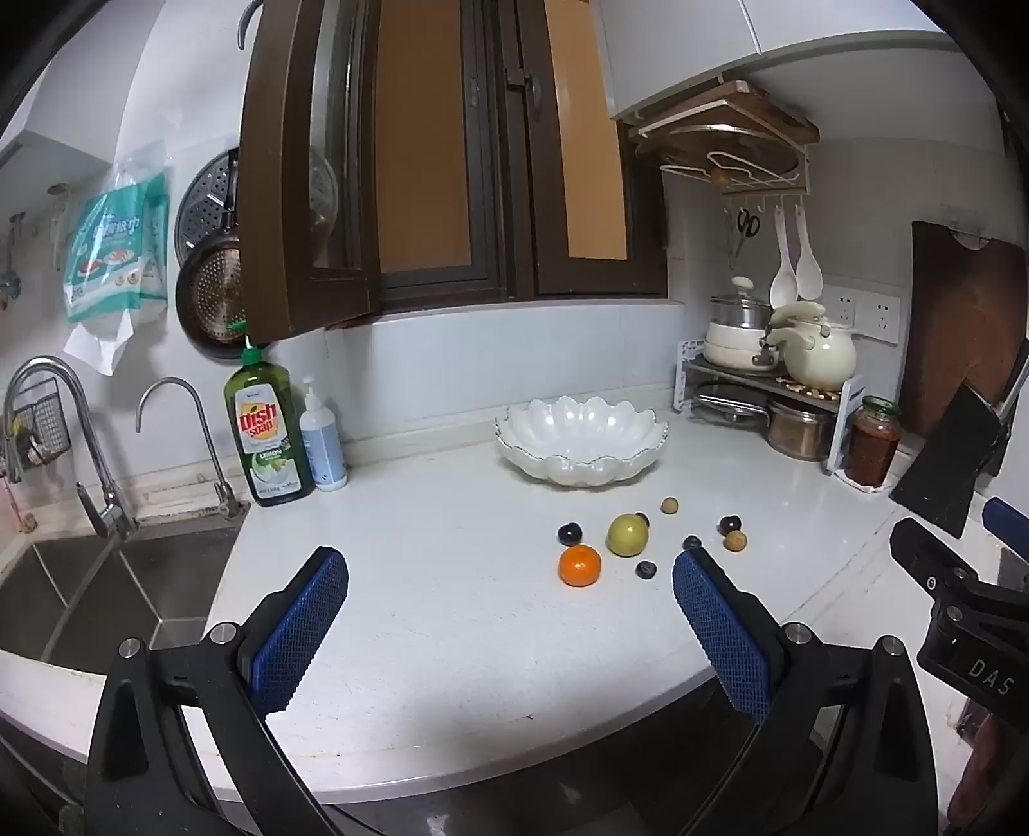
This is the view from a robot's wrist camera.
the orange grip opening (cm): 4.4
